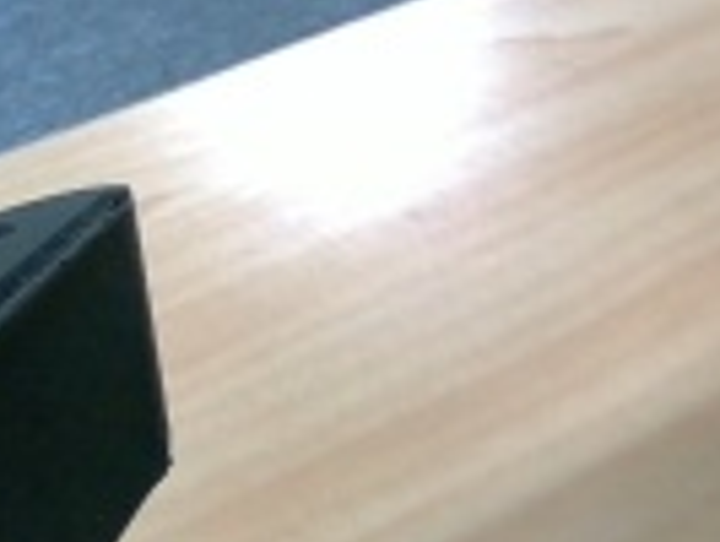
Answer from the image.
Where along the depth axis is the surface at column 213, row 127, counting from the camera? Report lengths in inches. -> 13.1 inches
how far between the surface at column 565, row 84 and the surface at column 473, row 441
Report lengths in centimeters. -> 11.7 centimeters
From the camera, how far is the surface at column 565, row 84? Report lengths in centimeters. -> 32.3 centimeters
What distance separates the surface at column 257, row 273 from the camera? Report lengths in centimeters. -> 29.6 centimeters
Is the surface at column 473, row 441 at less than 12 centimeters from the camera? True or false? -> False
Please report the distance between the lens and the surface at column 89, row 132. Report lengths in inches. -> 13.4 inches
